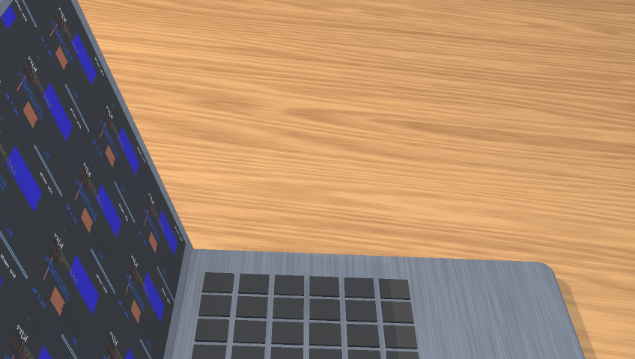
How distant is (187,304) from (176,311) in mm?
13

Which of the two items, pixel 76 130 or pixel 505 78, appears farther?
pixel 505 78

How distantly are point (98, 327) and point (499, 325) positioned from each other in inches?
8.34

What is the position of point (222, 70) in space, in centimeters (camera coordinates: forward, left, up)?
(73.5, 7.7, 8.9)

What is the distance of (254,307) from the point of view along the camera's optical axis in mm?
471

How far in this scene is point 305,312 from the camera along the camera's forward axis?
471 mm

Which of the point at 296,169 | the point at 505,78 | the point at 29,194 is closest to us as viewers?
the point at 29,194

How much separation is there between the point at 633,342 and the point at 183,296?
24.1 cm

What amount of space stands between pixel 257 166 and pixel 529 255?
19.0cm

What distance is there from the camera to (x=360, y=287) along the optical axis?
1.604ft

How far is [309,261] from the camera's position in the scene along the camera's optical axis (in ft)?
1.665

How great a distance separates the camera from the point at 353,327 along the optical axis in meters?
0.461

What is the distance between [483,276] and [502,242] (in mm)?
55

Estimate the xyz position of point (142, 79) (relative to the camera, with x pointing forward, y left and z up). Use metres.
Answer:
(0.714, 0.138, 0.079)

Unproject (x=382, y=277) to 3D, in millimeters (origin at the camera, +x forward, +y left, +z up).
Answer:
(499, -36, -54)

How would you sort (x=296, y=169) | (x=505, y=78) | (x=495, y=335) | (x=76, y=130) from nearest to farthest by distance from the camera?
(x=76, y=130)
(x=495, y=335)
(x=296, y=169)
(x=505, y=78)

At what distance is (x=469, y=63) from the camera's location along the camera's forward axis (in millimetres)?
773

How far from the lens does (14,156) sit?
0.331m

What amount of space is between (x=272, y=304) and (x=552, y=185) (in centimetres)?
23.6

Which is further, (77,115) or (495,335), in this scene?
(495,335)

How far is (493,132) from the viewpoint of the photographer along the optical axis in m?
0.671

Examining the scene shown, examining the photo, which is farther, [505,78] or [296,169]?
[505,78]

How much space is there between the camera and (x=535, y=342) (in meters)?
0.460
